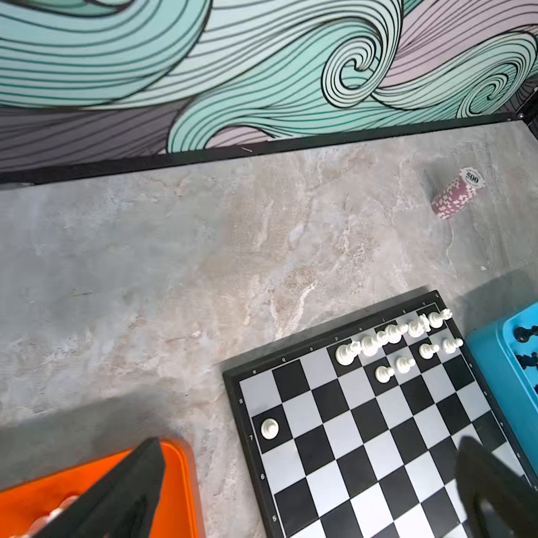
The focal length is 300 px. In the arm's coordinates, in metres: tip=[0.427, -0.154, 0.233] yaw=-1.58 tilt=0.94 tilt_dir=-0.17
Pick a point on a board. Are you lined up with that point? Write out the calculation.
Board: pixel (355, 469)
Going straight down, the gripper lands at: (256, 441)
Offset right in the image: about 0.096 m
Offset up in the image: about -0.024 m
Image right, in the arm's axes = (cos(yaw), sin(yaw)) = (cos(-1.58), sin(-1.58)) = (-0.009, -1.000)
Image up, in the arm's axes = (-sin(yaw), cos(yaw)) = (1.000, -0.009)
Move = offset right * image right + offset up * image up = 0.096 * (-0.009, -1.000) + (-0.024) * (1.000, -0.009) = (-0.025, -0.096) m
Target = tip + move = (0.427, -0.154) + (-0.025, -0.096) = (0.402, -0.250) m
Distance to move = sqrt((-0.025)^2 + (-0.096)^2) = 0.099 m
Lined up (within 0.02 m)? 0.099 >= 0.02, so no
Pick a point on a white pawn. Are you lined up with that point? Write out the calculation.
White pawn: pixel (451, 344)
Going straight down, the gripper lands at: (256, 441)
Offset right in the image: about 0.221 m
Offset up in the image: about 0.092 m
Image right, in the arm's axes = (cos(yaw), sin(yaw)) = (cos(-1.58), sin(-1.58)) = (-0.009, -1.000)
Image up, in the arm's axes = (-sin(yaw), cos(yaw)) = (1.000, -0.009)
Move = offset right * image right + offset up * image up = 0.221 * (-0.009, -1.000) + 0.092 * (1.000, -0.009) = (0.090, -0.222) m
Target = tip + move = (0.427, -0.154) + (0.090, -0.222) = (0.517, -0.376) m
Distance to move = sqrt(0.090^2 + (-0.222)^2) = 0.240 m
Lined up (within 0.02 m)? 0.240 >= 0.02, so no
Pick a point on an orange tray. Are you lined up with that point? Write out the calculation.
Orange tray: pixel (2, 514)
Going straight down, the gripper lands at: (256, 441)
Offset right in the image: about -0.192 m
Offset up in the image: about -0.046 m
Image right, in the arm's axes = (cos(yaw), sin(yaw)) = (cos(-1.58), sin(-1.58)) = (-0.009, -1.000)
Image up, in the arm's axes = (-sin(yaw), cos(yaw)) = (1.000, -0.009)
Move = offset right * image right + offset up * image up = -0.192 * (-0.009, -1.000) + (-0.046) * (1.000, -0.009) = (-0.044, 0.192) m
Target = tip + move = (0.427, -0.154) + (-0.044, 0.192) = (0.383, 0.038) m
Distance to move = sqrt((-0.044)^2 + 0.192^2) = 0.197 m
Lined up (within 0.02 m)? 0.197 >= 0.02, so no
